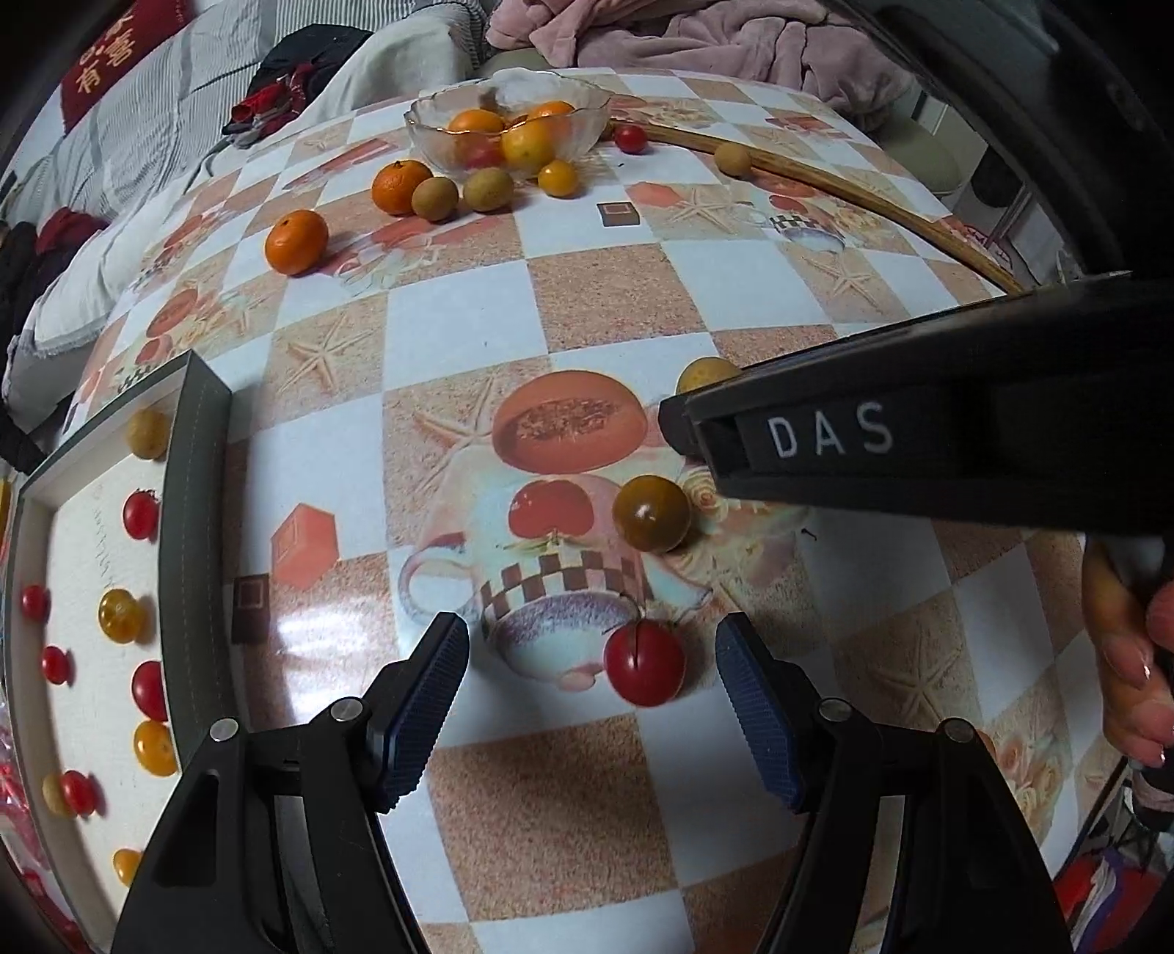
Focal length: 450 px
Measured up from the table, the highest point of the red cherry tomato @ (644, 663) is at 1.7 cm.
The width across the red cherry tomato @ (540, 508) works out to 1.7 cm.
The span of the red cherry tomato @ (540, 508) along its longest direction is 2.6 cm.
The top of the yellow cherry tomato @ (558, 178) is 1.7 cm above the table.
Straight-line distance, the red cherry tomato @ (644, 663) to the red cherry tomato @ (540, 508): 5.9 cm.
